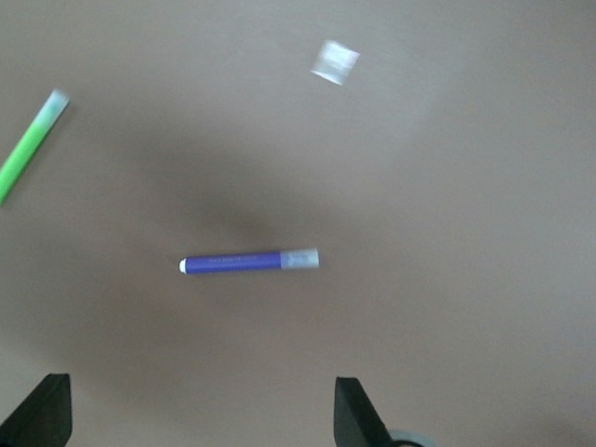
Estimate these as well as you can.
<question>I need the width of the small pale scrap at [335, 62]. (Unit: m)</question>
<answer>0.030 meters</answer>
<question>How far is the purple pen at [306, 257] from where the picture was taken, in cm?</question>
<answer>42.6 centimeters</answer>
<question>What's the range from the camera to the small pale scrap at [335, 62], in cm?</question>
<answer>37.6 centimeters</answer>
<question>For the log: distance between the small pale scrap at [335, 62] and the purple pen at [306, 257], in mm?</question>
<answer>178 millimeters</answer>
